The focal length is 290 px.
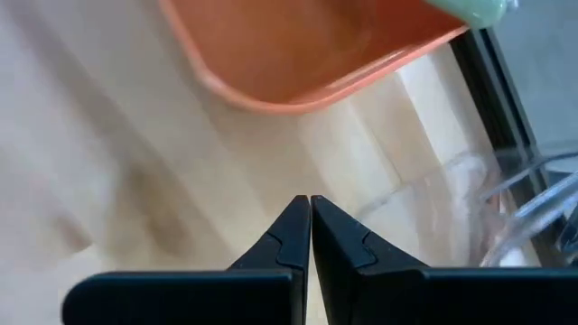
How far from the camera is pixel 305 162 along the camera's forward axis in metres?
0.193

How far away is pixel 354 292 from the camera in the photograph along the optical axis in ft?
0.212

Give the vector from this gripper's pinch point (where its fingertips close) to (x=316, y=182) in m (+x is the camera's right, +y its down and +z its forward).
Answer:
(0.008, -0.005, 0.087)

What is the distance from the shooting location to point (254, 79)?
181 millimetres

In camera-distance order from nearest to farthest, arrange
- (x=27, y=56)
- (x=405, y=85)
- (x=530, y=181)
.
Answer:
(x=27, y=56), (x=405, y=85), (x=530, y=181)

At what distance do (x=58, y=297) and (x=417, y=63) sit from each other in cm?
26.9

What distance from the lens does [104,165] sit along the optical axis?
16.0 centimetres

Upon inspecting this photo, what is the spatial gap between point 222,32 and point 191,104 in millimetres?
47

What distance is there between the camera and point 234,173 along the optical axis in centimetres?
18.0

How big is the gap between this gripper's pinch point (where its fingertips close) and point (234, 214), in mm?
85

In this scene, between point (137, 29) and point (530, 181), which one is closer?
point (137, 29)

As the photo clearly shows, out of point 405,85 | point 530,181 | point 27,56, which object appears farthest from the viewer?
point 530,181

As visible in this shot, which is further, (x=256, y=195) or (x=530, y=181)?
(x=530, y=181)

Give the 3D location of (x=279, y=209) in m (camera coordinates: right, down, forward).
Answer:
(-0.005, 0.030, 0.189)

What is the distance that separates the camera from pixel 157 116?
0.548 ft

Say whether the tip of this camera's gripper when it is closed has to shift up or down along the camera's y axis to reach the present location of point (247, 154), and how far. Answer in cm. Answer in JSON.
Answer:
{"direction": "up", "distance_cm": 2.3}

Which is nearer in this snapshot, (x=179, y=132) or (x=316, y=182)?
(x=179, y=132)

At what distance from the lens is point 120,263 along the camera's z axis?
0.536 ft

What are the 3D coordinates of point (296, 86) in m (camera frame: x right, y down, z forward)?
(0.006, -0.048, 0.185)

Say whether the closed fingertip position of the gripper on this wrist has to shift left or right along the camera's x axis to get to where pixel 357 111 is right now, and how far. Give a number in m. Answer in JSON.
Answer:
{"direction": "right", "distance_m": 0.037}

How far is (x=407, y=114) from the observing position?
21.5 cm

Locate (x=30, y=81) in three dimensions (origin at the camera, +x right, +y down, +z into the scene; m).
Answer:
(-0.132, -0.041, 0.149)

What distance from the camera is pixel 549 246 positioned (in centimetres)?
25.5

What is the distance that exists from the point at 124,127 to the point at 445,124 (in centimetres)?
22.1

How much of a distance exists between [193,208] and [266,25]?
0.392 feet

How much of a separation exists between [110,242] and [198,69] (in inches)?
4.28

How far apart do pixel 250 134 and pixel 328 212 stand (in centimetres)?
10.4
